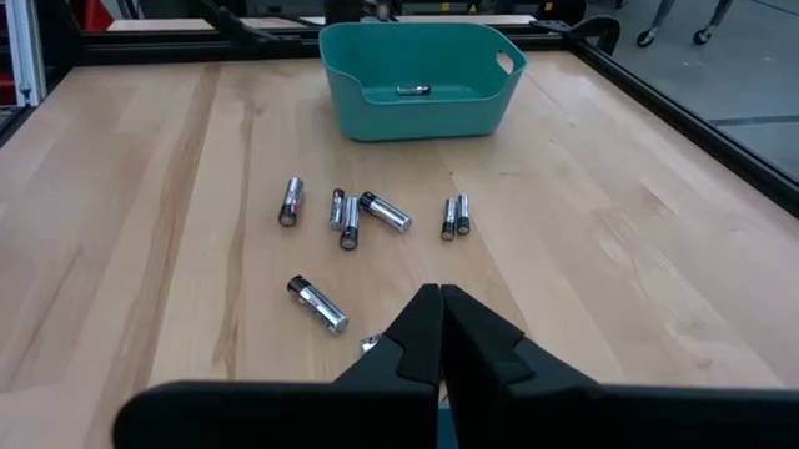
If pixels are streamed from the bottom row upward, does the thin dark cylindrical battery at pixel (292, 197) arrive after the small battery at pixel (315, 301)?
yes
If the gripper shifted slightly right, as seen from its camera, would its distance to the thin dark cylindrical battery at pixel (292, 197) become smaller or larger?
larger
